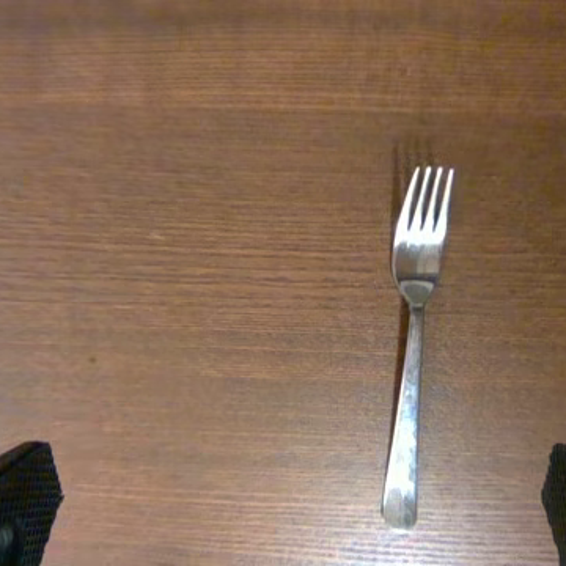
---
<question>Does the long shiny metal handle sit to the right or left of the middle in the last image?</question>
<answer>right</answer>
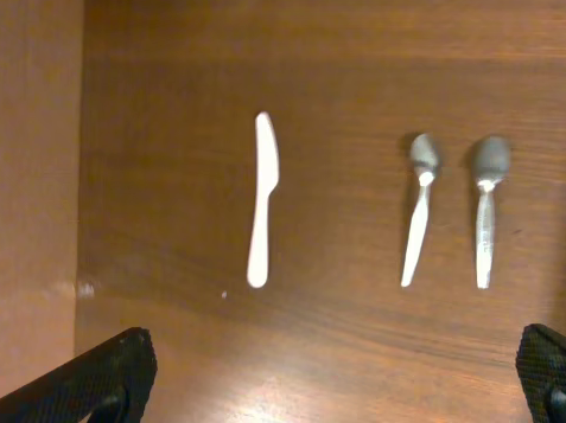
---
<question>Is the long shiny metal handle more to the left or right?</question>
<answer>right</answer>
